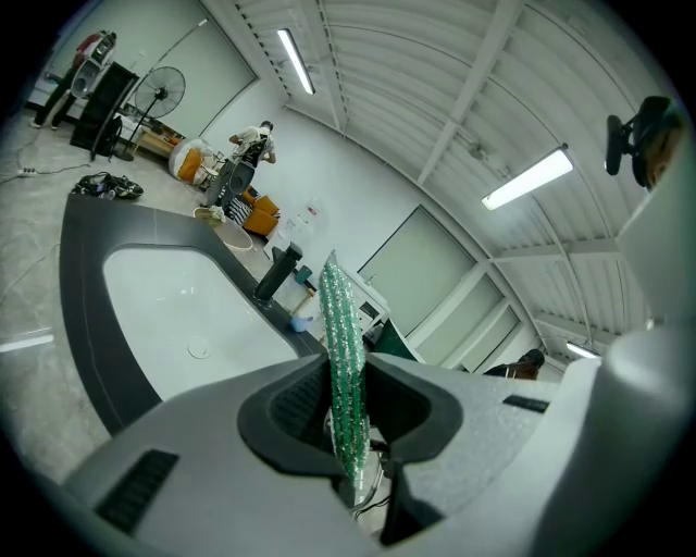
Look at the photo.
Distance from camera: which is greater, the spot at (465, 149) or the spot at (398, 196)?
the spot at (398, 196)
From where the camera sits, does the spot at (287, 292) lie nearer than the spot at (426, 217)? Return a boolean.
true
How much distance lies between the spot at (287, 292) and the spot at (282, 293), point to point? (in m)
0.14 meters
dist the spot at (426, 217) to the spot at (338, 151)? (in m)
2.14 meters
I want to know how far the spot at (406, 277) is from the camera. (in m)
2.91 meters
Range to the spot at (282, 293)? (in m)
2.14 meters
